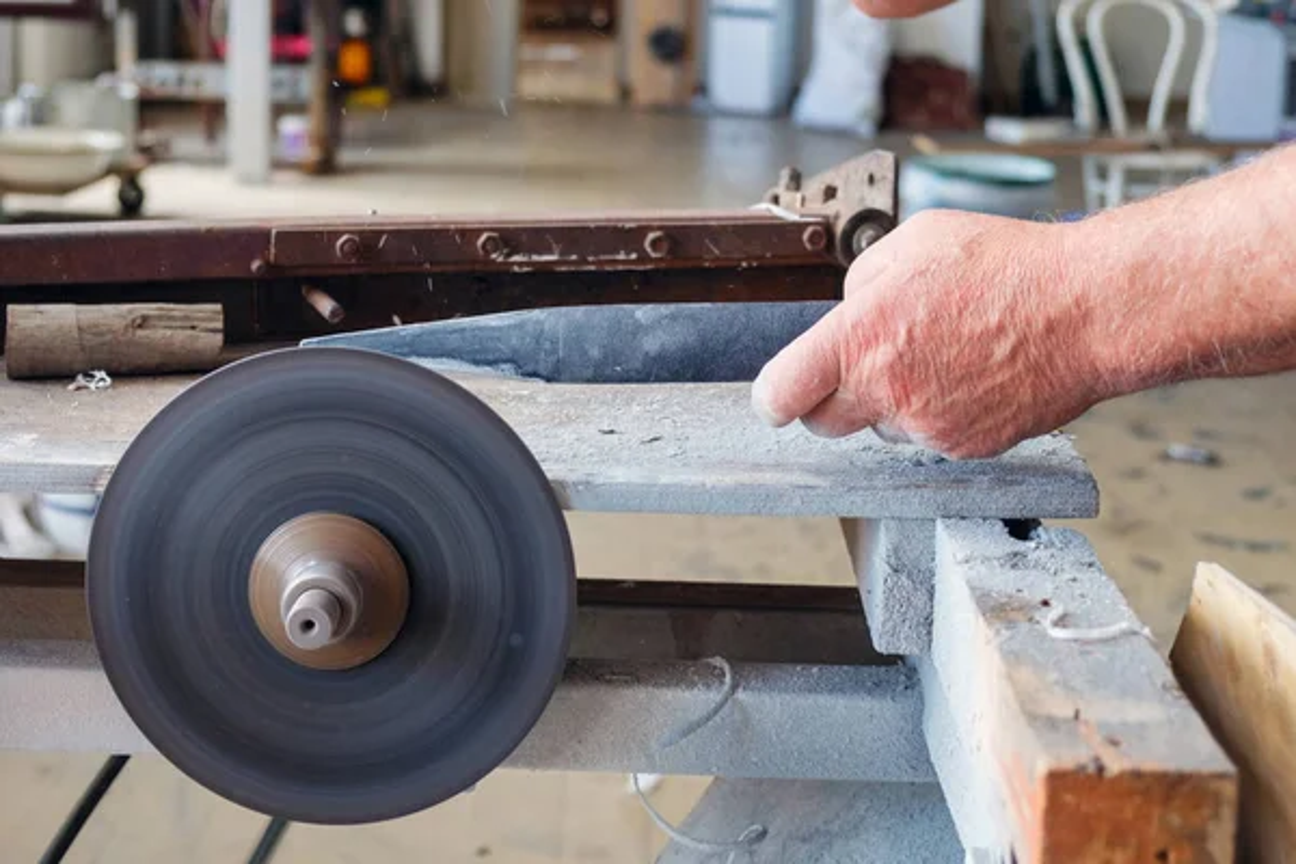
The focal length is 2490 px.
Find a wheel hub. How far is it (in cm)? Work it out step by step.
Location: (329, 590)
Endpoints: (258, 549), (396, 633)
Span in pixels = sqrt((396 - 258)^2 + (633 - 549)^2) = 162 px
Real span ≈ 6.5 cm
Depth = focal length * real span / span in pixels = 2490 * 6.5 / 162 = 99.9 cm
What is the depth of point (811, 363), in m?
1.03
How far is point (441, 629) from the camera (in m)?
1.02
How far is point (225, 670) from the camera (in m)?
1.02
